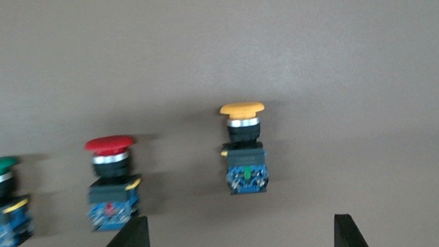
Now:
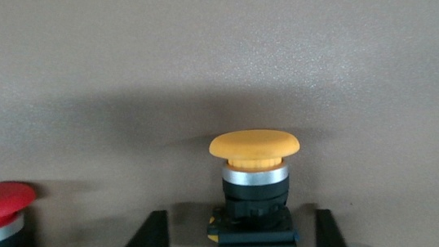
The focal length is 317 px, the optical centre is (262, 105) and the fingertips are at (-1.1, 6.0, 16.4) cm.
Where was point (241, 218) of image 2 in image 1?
[237, 142]
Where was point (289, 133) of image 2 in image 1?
[260, 102]
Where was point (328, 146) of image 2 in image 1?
[283, 109]
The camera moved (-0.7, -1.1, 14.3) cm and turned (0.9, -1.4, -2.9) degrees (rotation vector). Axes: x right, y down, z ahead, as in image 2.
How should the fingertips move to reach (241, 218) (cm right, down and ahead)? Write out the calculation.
In image 1: (237, 142)
Lens distortion: small
Without the rotation = (237, 142) rotated by (-0.9, 1.4, 2.9) degrees = (243, 146)
Disparity in y = 146 - 218 = -72 px
Pixels from centre = 146 - 105 = 41 px
Depth = (focal length · move down - pixels from centre · move ahead) / disparity = (317 · (-1.1) - 41 · 14.3) / (-72) = (-348.7 - 586.3) / (-72) = -935 / (-72) = 13.0 cm
Right of the camera = (x - centre x) · depth / focal length = (241 - 262) · 13.0 / 317 = -0.9 cm
Down from the camera = (y - centre y) · depth / focal length = (218 - 105) · 13.0 / 317 = 4.6 cm
From the fingertips = (right, down, depth) - fingertips = (-0.9, 4.6, 13.0) - (-1.1, 6.0, 16.4) = (0.2, -1.4, -3.4) cm
Would closing now pinch that exact spot? maybe
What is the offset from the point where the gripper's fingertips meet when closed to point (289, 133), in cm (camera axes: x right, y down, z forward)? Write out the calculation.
In image 1: (260, 102)
Lens distortion: small
Without the rotation = (260, 102) rotated by (-0.9, 1.4, 2.9) degrees = (268, 107)
Disparity in y = 107 - 133 = -26 px
Pixels from centre = 107 - 105 = 2 px
Depth = (focal length · move down - pixels from centre · move ahead) / disparity = (317 · (-1.1) - 2 · 14.3) / (-26) = (-348.7 - 28.6) / (-26) = -377.3 / (-26) = 14.5 cm
Right of the camera = (x - centre x) · depth / focal length = (289 - 262) · 14.5 / 317 = 1.2 cm
Down from the camera = (y - centre y) · depth / focal length = (133 - 105) · 14.5 / 317 = 1.3 cm
From the fingertips = (right, down, depth) - fingertips = (1.2, 1.3, 14.5) - (-1.1, 6.0, 16.4) = (2.3, -4.7, -1.9) cm
Would closing now pinch that exact spot? no
